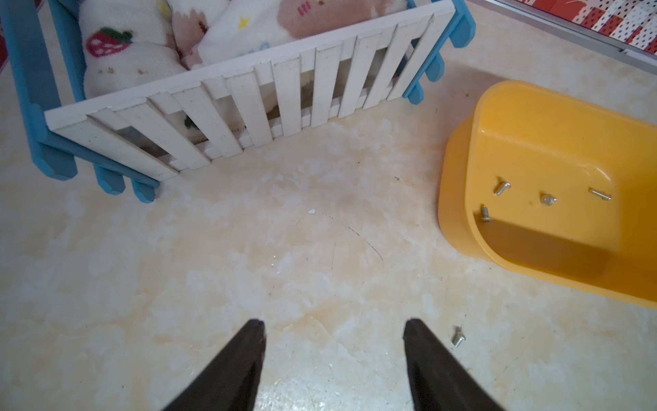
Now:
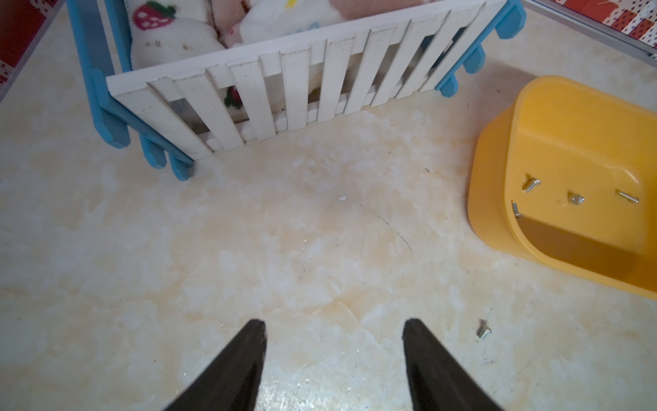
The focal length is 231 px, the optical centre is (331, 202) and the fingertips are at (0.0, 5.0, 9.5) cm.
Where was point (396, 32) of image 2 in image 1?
[344, 49]
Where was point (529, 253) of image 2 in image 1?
[492, 260]
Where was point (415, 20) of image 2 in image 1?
[361, 36]
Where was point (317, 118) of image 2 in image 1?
[283, 133]
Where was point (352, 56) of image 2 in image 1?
[302, 74]
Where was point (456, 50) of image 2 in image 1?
[415, 59]
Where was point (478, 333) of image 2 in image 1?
[453, 341]
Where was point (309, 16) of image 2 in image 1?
[260, 36]
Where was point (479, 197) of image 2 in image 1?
[447, 204]
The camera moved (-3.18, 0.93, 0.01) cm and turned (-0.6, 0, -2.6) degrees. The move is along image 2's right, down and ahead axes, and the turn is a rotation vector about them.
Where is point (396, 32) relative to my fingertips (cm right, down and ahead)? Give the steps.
Same point in image 1: (344, 49)
Lens distortion: small
Corrected for the turn = (344, 49) rotated by (0.6, 0, 2.6) degrees = (351, 46)
Shift in x = 351 - 396 = -45 px
Pixels from centre = 351 - 331 = 20 px
Depth = (focal length * move right - pixels from centre * move ahead) / shift = (231 * (-3.18) - 20 * 0.01) / (-45) = (-734.58 - 0.2) / (-45) = -734.78 / (-45) = 16.3 cm
Right of the camera ~ 4.5 cm
Down from the camera ~ -11.3 cm
Offset = (right, down, depth) - fingertips = (4.5, -11.3, 16.3) - (0.0, 5.0, 9.5) = (4.5, -16.3, 6.8) cm
Between the fingers? no
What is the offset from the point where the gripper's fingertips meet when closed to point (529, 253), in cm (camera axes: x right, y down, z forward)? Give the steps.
Same point in image 1: (492, 260)
Lens distortion: small
Corrected for the turn = (492, 260) rotated by (0.6, 0, 2.6) degrees = (489, 265)
Shift in x = 489 - 529 = -40 px
Pixels from centre = 489 - 331 = 158 px
Depth = (focal length * move right - pixels from centre * move ahead) / shift = (231 * (-3.18) - 158 * 0.01) / (-40) = (-734.58 - 1.58) / (-40) = -736.16 / (-40) = 18.4 cm
Right of the camera ~ 15.8 cm
Down from the camera ~ 3.8 cm
Offset = (right, down, depth) - fingertips = (15.8, 3.8, 18.4) - (0.0, 5.0, 9.5) = (15.8, -1.2, 8.9) cm
Between the fingers? no
